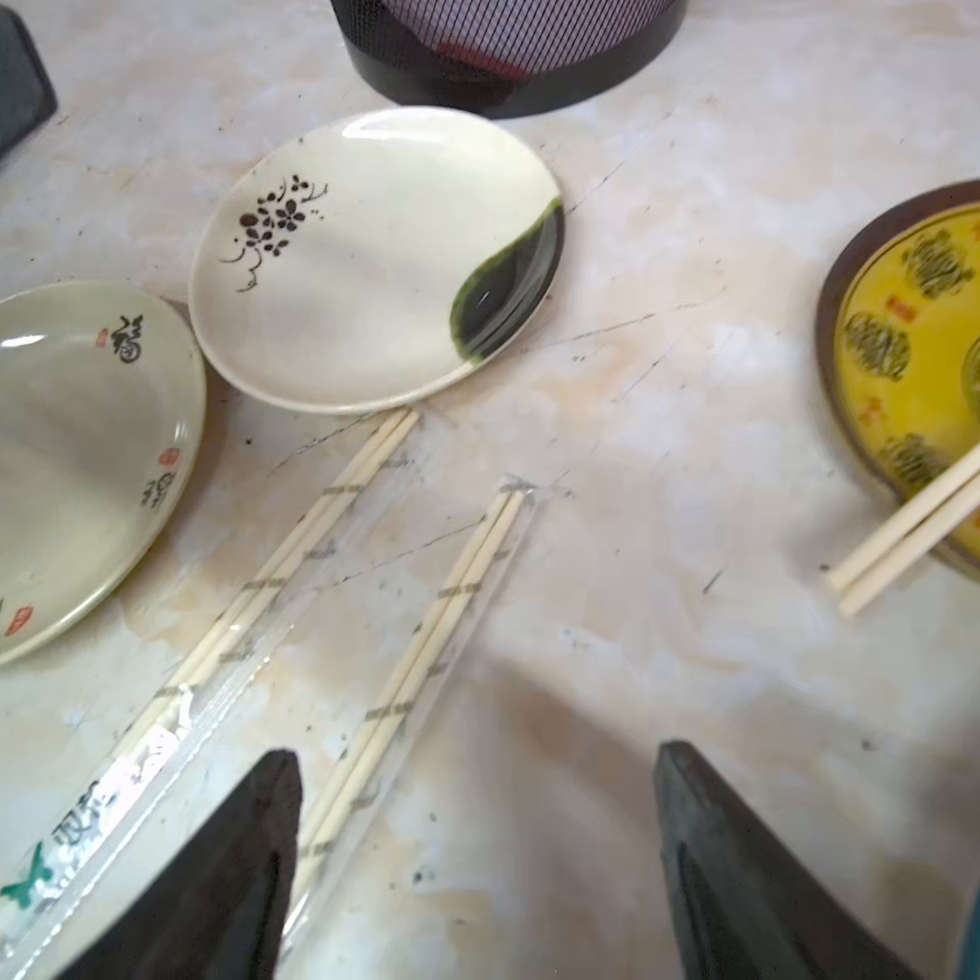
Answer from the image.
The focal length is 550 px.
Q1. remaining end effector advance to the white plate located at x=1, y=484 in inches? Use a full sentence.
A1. Moving straight along its axis, the tool tip reaches the level of the white plate located at x=1, y=484 after 4.9 inches.

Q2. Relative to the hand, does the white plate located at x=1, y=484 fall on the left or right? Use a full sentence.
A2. To bring the tool in line with the white plate located at x=1, y=484, nudge it left.

